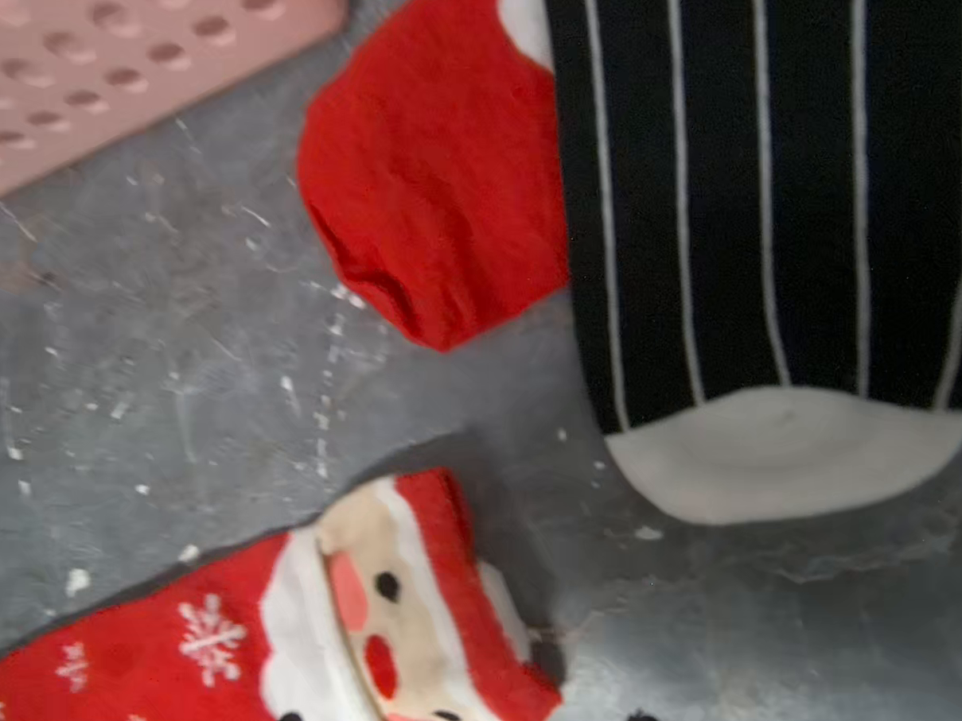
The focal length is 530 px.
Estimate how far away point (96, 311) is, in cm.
18.1
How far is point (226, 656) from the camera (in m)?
0.162
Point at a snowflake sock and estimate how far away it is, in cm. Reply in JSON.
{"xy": [430, 163], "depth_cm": 13.8}
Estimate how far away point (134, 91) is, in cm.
14.9
